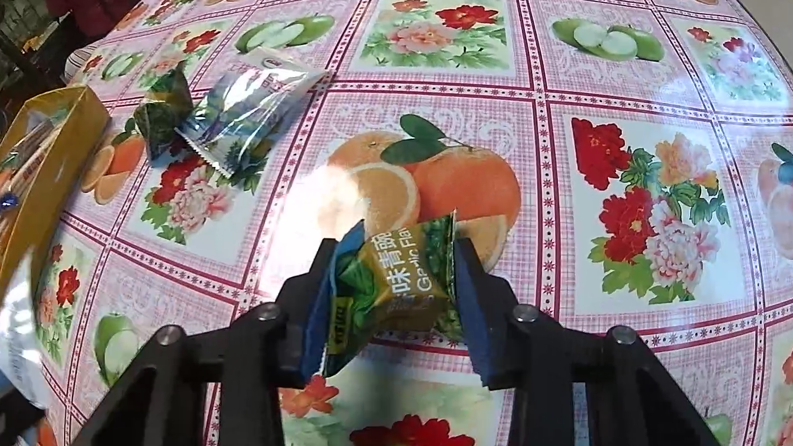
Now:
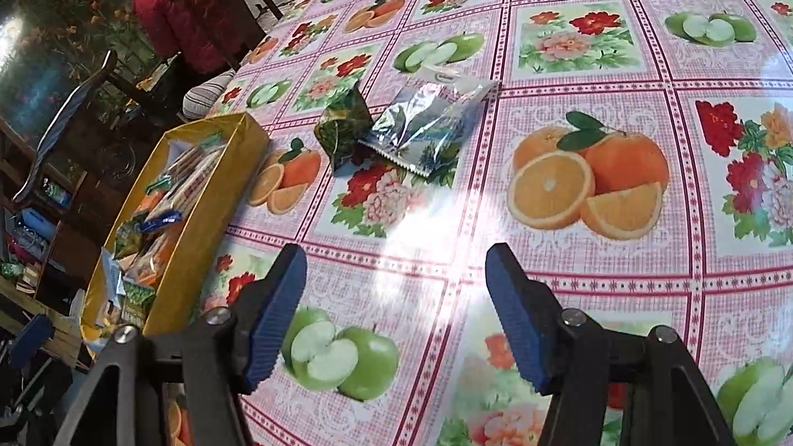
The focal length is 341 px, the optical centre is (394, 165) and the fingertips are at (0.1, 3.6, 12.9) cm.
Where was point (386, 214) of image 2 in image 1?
[188, 217]
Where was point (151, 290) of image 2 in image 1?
out of view
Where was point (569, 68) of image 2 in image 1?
[419, 64]
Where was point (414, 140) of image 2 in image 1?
[225, 133]
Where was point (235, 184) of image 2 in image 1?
[70, 166]
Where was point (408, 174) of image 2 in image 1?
[214, 173]
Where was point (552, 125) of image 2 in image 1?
[381, 129]
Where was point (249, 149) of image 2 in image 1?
[87, 127]
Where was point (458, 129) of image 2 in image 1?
[272, 124]
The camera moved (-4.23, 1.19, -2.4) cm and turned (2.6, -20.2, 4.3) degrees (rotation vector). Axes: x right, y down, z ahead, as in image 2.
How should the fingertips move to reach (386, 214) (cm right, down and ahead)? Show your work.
Same point in image 1: (188, 217)
Lens distortion: too large to triangulate
Depth ≈ 20.9 cm
Right of the camera = (x − centre x) × depth ÷ focal length = (386 − 394) × 20.9 ÷ 341 = -0.5 cm
Down from the camera = (y − centre y) × depth ÷ focal length = (214 − 165) × 20.9 ÷ 341 = 3.0 cm
From the fingertips = (right, down, depth) − fingertips = (-0.5, 3.0, 20.9) − (0.1, 3.6, 12.9) = (-0.6, -0.6, 8.0) cm
Between the fingers? no
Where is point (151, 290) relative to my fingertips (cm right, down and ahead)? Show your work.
Same point in image 1: out of view, so can't triangulate
Depth ≈ 21.1 cm
Right of the camera ≈ -19.7 cm
Down from the camera ≈ 10.2 cm
From the fingertips = (right, down, depth) − fingertips = (-19.7, 10.2, 21.1) − (0.1, 3.6, 12.9) = (-19.8, 6.6, 8.2) cm
Between the fingers? no
